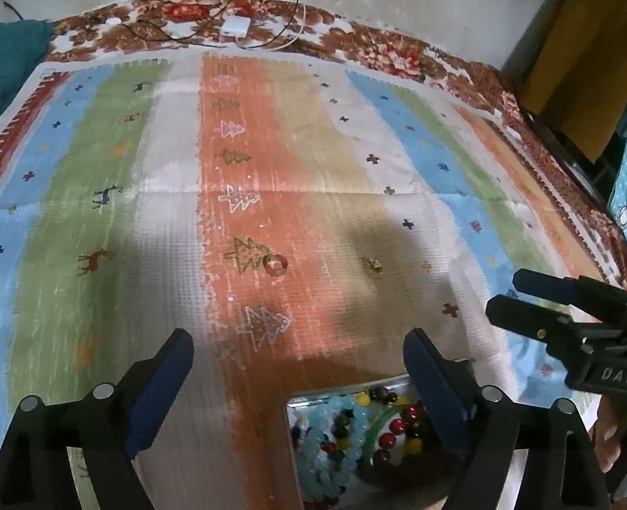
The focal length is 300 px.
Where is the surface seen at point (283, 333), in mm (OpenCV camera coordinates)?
(-24, 63, 228)

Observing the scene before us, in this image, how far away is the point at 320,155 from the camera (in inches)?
14.80

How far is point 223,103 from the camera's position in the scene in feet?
1.282

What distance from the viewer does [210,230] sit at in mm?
264

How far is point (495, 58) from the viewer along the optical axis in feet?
3.048

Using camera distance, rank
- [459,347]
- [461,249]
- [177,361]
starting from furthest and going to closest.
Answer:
[461,249] > [459,347] > [177,361]

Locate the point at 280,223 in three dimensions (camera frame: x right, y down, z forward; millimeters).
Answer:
(-32, -31, 292)

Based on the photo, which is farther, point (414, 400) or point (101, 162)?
point (101, 162)

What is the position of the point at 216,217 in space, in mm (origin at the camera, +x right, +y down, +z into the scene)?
(-94, -36, 274)

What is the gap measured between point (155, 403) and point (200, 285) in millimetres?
164

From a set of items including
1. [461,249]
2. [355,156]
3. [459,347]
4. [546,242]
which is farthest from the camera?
[546,242]

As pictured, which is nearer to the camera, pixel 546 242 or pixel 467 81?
pixel 546 242

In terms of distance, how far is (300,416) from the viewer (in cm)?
18.9

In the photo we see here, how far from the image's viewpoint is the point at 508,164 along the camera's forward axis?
620 millimetres

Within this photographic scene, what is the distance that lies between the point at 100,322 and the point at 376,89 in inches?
26.11

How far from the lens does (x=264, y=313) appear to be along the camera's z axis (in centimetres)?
23.4

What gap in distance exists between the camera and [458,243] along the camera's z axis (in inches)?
14.04

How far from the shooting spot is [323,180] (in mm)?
348

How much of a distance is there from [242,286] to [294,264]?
0.176ft

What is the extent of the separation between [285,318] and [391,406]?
0.378 feet

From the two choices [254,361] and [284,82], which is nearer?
[254,361]

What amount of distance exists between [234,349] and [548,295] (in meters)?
0.245

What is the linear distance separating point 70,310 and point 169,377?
173 millimetres
